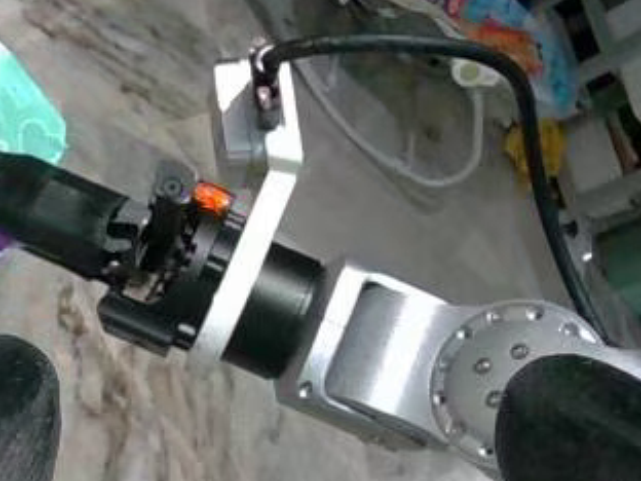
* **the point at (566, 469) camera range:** 0.09 meters
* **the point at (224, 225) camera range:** 0.30 meters
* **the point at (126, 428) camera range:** 0.99 meters
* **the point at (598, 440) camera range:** 0.08 meters
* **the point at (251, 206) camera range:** 0.31 meters
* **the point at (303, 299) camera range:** 0.30 meters
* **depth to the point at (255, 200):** 0.31 meters
